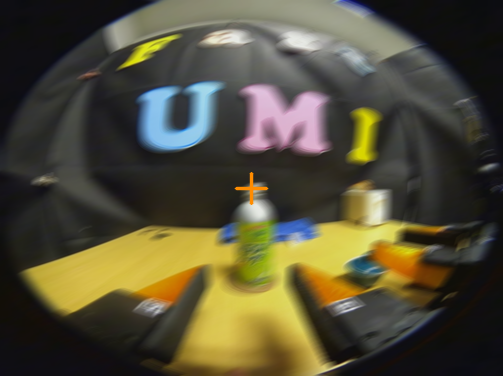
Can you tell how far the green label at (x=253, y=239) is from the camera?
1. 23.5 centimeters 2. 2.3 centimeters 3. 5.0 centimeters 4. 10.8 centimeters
1
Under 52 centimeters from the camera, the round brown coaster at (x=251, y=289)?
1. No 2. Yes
2
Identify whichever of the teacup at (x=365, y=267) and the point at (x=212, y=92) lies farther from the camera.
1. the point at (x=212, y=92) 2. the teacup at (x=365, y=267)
1
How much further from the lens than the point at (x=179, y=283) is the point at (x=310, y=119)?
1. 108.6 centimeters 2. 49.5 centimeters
2
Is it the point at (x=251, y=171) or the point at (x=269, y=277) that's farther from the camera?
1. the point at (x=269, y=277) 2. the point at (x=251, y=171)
2
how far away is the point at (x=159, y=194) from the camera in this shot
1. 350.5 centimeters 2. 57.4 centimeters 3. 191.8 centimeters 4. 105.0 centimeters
2
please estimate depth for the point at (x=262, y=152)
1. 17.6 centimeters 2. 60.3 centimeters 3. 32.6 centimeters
2
